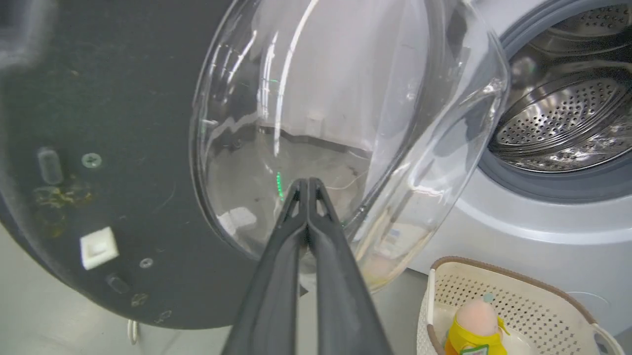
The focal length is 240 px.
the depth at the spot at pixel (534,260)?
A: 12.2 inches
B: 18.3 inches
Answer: B: 18.3 inches
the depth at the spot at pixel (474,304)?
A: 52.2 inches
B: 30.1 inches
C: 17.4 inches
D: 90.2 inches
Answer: C: 17.4 inches
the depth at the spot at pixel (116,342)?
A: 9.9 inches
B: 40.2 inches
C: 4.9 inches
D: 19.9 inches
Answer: D: 19.9 inches
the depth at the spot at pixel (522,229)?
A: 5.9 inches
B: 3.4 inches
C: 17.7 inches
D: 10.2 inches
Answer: C: 17.7 inches
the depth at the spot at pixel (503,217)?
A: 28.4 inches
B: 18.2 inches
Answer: B: 18.2 inches
